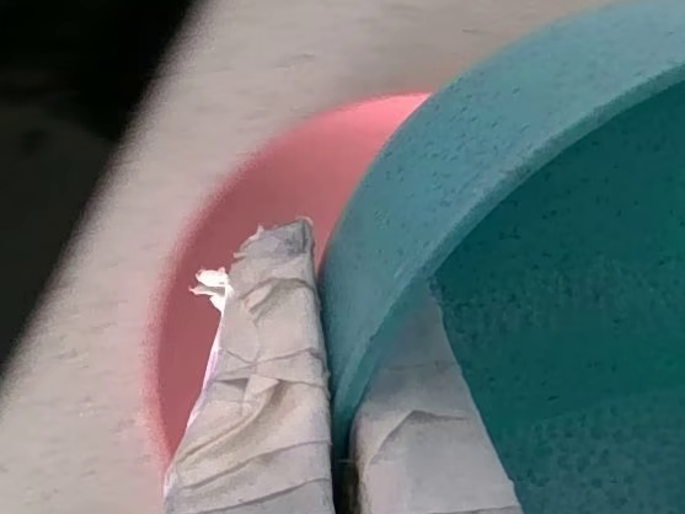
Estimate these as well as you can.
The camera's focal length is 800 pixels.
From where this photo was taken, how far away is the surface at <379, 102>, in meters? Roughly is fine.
0.30 m
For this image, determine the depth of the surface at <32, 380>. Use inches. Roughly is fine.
12 in
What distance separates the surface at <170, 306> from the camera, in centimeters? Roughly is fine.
30 cm
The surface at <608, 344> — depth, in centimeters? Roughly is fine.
19 cm
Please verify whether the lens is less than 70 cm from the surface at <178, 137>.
yes
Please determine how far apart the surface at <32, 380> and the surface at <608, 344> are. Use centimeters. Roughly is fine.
23 cm
